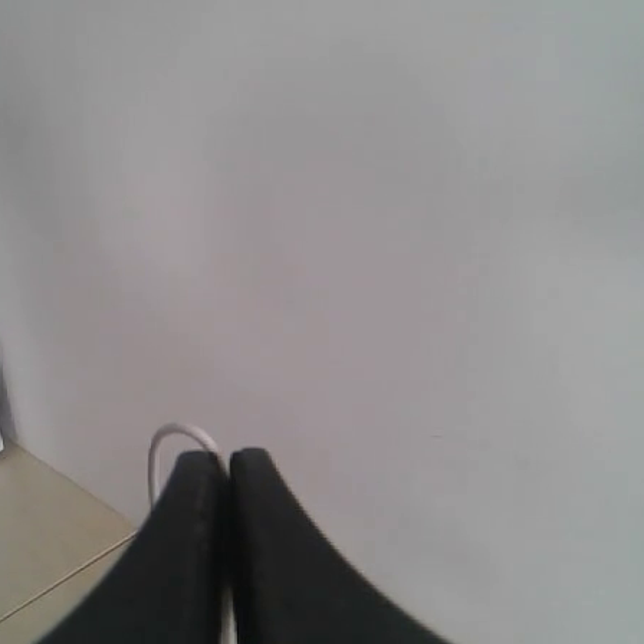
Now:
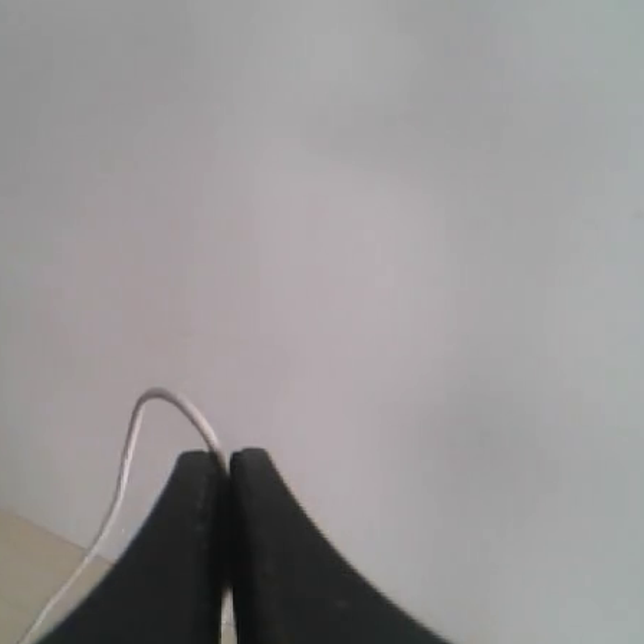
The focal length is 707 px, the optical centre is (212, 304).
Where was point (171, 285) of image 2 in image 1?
[433, 385]
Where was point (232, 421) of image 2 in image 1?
[498, 541]
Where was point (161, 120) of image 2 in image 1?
[432, 218]
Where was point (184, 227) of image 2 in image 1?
[451, 327]
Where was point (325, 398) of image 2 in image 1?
[619, 530]
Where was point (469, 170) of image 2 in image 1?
out of view
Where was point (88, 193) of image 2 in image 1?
[348, 288]
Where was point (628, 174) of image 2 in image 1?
out of view
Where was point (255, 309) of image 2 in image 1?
[532, 420]
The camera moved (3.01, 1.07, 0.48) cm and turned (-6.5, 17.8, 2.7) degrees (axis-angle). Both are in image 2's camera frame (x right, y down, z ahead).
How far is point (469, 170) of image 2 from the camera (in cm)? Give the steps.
Match in image 1: out of view, so can't triangulate
Depth ≈ 44.3 cm
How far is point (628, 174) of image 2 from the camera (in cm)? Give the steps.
Match in image 1: out of view, so can't triangulate
Depth ≈ 39.8 cm
